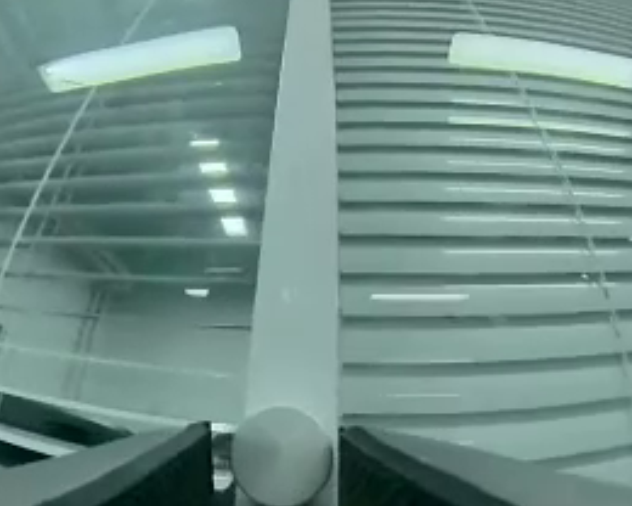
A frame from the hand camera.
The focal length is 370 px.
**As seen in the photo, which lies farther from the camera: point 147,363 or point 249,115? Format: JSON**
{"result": "point 249,115"}

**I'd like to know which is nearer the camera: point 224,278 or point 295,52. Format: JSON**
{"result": "point 224,278"}

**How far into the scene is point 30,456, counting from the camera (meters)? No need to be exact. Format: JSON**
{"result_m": 0.14}

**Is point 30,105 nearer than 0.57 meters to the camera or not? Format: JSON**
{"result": true}

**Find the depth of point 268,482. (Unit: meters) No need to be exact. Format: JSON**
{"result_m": 0.10}

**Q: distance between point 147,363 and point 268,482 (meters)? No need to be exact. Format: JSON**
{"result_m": 0.09}

